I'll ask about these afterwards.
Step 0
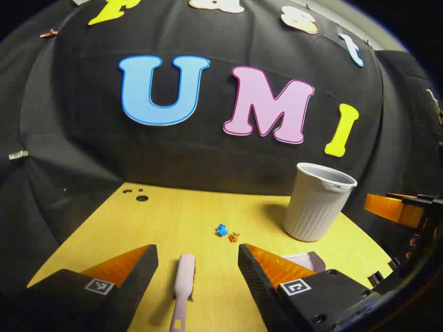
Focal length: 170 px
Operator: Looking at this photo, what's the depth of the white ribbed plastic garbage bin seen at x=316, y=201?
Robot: 42.5 cm
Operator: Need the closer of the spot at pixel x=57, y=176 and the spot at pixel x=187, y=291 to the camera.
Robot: The spot at pixel x=187, y=291
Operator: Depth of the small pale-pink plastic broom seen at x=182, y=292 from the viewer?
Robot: 22.3 cm
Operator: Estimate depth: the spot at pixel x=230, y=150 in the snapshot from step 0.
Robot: 67.6 cm
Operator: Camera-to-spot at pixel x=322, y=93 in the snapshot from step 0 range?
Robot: 56.8 cm
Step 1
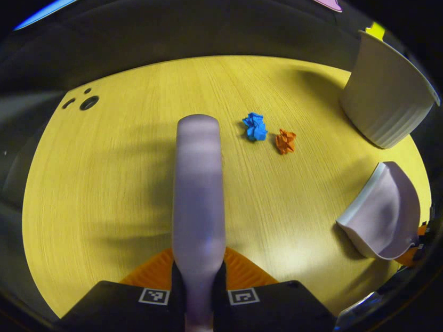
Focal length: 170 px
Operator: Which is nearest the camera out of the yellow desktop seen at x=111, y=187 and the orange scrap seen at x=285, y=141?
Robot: The yellow desktop
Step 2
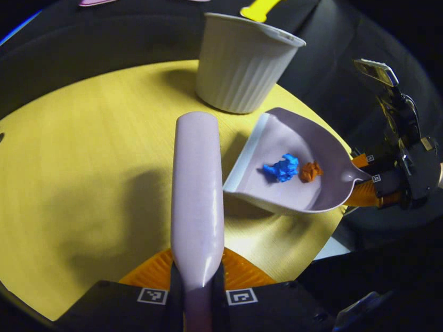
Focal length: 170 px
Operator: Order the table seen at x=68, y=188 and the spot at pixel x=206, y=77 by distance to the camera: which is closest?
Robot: The table seen at x=68, y=188
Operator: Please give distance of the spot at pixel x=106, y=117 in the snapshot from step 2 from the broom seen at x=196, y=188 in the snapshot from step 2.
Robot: 29.7 cm
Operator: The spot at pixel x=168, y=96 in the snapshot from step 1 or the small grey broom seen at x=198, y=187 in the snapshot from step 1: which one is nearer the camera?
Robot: The small grey broom seen at x=198, y=187 in the snapshot from step 1
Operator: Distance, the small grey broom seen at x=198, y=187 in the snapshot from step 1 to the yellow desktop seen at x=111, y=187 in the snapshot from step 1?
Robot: 15.5 cm
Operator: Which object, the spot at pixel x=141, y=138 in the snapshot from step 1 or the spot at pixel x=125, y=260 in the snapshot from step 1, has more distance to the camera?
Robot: The spot at pixel x=141, y=138 in the snapshot from step 1
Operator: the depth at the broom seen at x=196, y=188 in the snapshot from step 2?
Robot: 10.9 cm
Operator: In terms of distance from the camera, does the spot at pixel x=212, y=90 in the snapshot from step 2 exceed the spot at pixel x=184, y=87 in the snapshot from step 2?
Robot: No
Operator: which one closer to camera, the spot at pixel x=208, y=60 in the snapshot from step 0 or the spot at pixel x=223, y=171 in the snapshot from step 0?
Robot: The spot at pixel x=208, y=60 in the snapshot from step 0
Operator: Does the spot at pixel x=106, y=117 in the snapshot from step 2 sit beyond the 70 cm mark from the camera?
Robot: No
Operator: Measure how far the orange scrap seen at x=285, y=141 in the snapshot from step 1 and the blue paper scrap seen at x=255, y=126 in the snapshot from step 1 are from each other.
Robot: 4.9 cm
